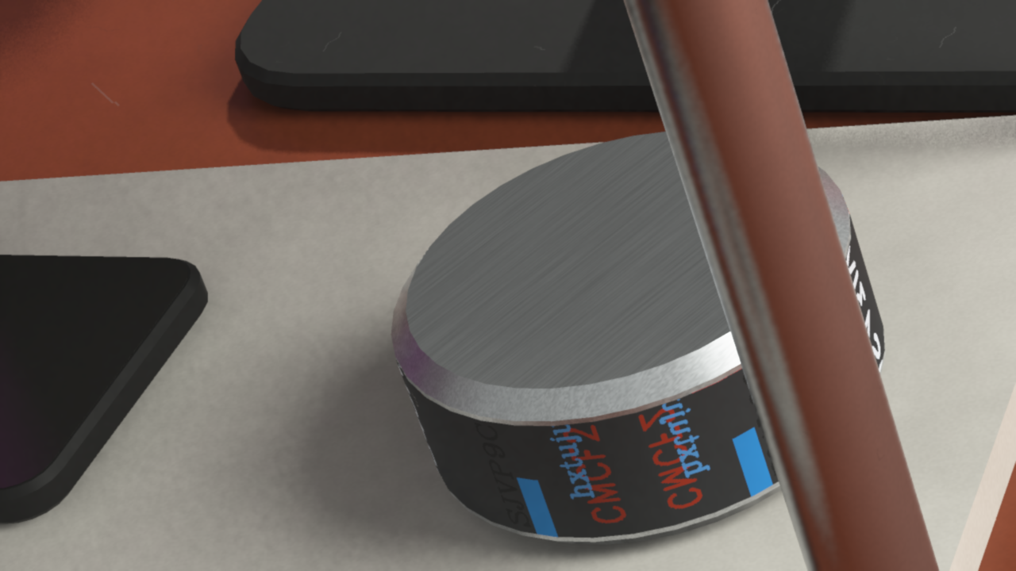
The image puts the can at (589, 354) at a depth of 74.2 centimetres.
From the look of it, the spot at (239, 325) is 85.0 centimetres from the camera.
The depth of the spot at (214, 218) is 88.6 centimetres.
